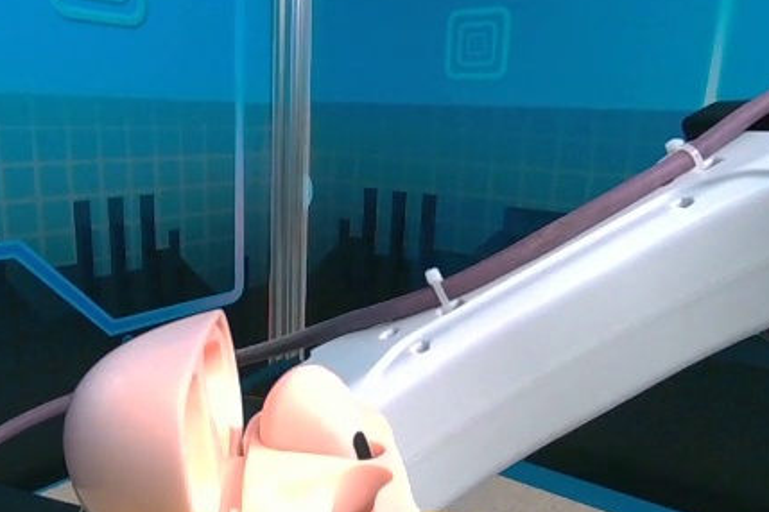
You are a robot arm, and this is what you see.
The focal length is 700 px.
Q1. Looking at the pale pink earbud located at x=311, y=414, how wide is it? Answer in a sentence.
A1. The pale pink earbud located at x=311, y=414 has a width of 1.3 centimeters.

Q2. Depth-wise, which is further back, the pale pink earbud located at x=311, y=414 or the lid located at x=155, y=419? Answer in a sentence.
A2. Comparing the lid located at x=155, y=419 and the pale pink earbud located at x=311, y=414, the more distant object is the pale pink earbud.

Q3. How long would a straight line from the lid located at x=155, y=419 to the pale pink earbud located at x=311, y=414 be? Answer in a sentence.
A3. Between the lid located at x=155, y=419 and the pale pink earbud located at x=311, y=414, the distance is 2.7 centimeters.

